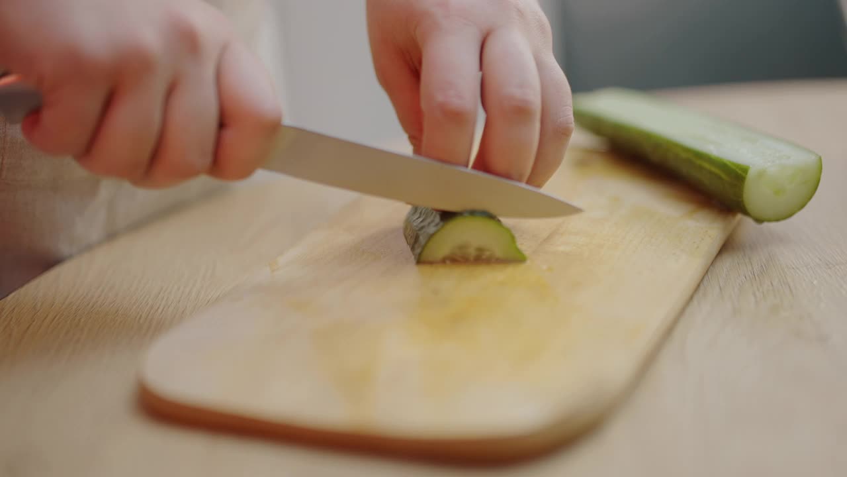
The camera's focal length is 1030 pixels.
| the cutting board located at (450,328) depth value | 452 mm |
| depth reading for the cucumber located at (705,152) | 589 mm |
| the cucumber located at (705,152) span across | 42 mm |
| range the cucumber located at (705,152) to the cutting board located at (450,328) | 222 mm |
